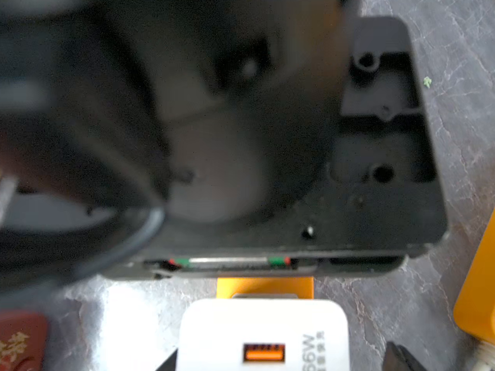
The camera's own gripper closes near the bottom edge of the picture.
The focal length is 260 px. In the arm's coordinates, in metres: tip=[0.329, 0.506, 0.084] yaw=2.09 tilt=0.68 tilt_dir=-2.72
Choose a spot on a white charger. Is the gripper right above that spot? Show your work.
White charger: at (261, 358)
Going straight down, the gripper lands at: (288, 365)
Offset right in the image ≈ -0.009 m
Offset up in the image ≈ 0.008 m
Image right, in the arm's axes = (cos(yaw), sin(yaw)) = (cos(2.09), sin(2.09)) = (-0.496, 0.868)
Image up, in the arm's axes = (-sin(yaw), cos(yaw)) = (-0.868, -0.496)
Move = offset right × image right + offset up × image up = -0.009 × (-0.496, 0.868) + 0.008 × (-0.868, -0.496) = (-0.002, -0.012) m
New position = tip + move = (0.329, 0.506) + (-0.002, -0.012) = (0.327, 0.494) m
Distance to move = √((-0.002)² + (-0.012)²) = 0.012 m
Lined up (within 0.02 m)? 0.012 < 0.02, so yes
